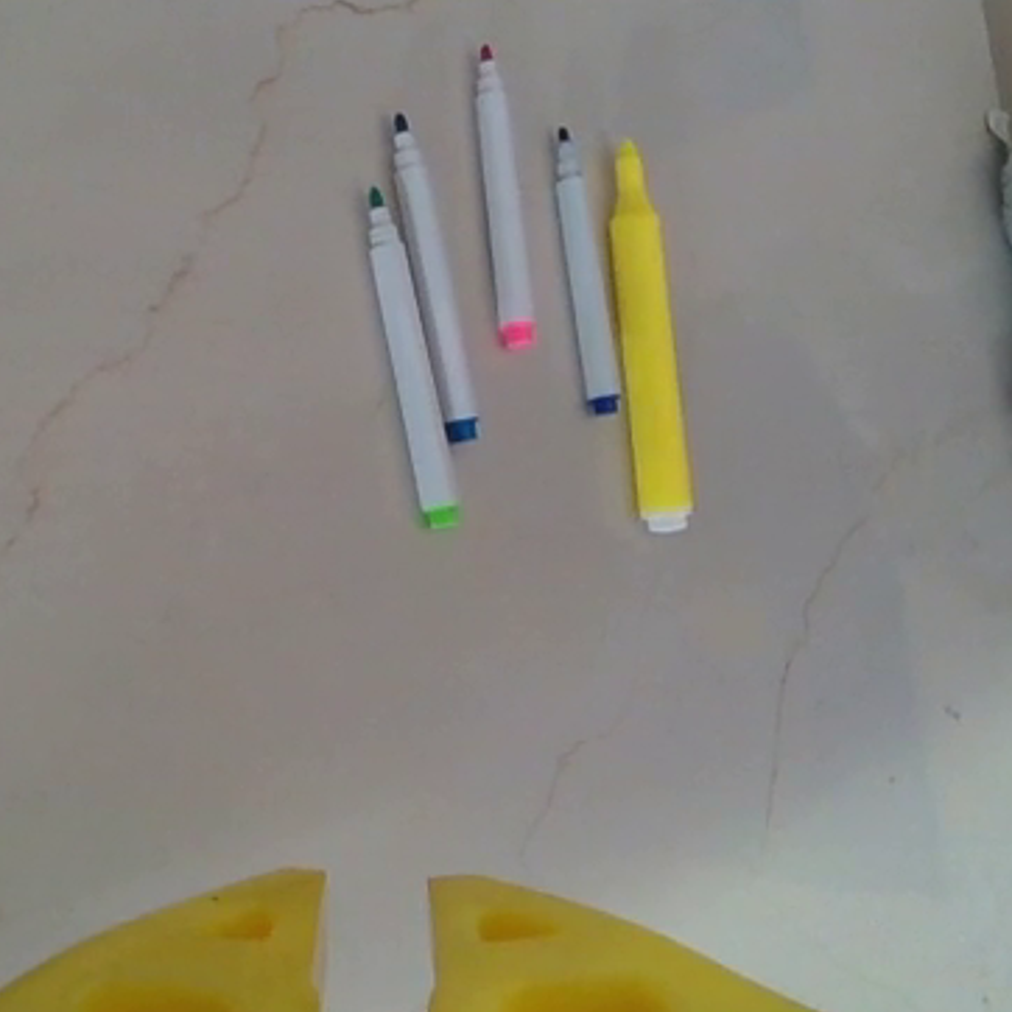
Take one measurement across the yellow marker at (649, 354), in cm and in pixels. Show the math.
Actual span ≈ 12.3 cm
Endpoints: (626, 141), (668, 530)
Span in pixels = √((668 − 626)² + (530 − 141)²) = 391 px
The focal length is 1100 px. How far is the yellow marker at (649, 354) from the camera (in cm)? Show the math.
Distance from the camera = focal length × actual span / span in pixels = 1100 × 12.3 / 391 = 34.6 cm
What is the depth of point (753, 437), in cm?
38.2
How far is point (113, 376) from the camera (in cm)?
23.2
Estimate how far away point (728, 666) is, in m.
0.357
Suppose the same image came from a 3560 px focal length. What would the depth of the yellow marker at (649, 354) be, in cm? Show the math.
Distance from the camera = focal length × actual span / span in pixels = 3560 × 12.3 / 391 = 112.0 cm
